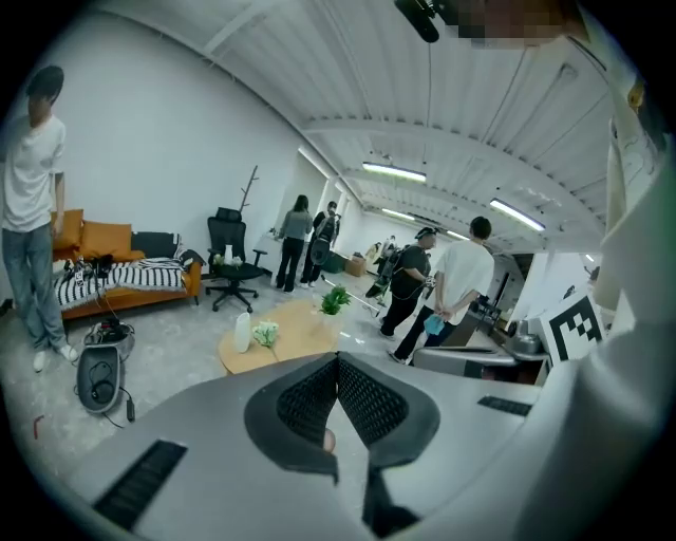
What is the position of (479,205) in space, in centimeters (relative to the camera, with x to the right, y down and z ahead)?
(329.0, -157.1, 282.9)

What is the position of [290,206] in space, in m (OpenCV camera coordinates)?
(-0.966, -1.386, 3.118)

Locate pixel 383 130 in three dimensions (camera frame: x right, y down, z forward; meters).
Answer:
(0.639, -1.960, 1.717)

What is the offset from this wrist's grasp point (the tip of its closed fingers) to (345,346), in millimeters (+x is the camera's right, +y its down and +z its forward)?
(91, 798, 1649)

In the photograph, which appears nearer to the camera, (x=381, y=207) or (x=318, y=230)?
(x=318, y=230)

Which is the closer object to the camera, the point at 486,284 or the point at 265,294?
the point at 486,284

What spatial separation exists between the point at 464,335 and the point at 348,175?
169.89 inches

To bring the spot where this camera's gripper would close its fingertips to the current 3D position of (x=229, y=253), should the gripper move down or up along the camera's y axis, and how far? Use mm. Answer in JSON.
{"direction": "up", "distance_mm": 298}

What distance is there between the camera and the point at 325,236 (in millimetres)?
2685

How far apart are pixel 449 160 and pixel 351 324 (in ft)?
10.266

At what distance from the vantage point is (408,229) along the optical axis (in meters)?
5.238

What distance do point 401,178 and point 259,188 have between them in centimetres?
317.4

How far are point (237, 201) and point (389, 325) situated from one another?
9.310 feet

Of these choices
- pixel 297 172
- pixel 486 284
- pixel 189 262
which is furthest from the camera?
pixel 297 172

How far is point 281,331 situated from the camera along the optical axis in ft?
3.046

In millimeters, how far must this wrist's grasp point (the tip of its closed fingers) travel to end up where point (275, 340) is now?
869

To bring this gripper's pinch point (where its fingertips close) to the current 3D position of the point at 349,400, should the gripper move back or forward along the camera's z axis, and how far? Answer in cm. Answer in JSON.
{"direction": "back", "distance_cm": 2.7}

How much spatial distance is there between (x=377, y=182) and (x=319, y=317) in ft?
12.382

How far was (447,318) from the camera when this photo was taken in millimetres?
1148

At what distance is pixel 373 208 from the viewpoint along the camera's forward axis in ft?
18.194

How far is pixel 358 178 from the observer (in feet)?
12.522

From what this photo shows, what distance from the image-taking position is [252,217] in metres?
2.343

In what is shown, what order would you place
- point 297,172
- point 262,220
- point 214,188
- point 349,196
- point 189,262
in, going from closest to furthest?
point 189,262, point 214,188, point 262,220, point 297,172, point 349,196

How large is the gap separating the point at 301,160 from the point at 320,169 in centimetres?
71.8

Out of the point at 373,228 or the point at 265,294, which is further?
the point at 373,228

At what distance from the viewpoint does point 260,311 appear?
1813mm

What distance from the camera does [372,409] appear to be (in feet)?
0.216
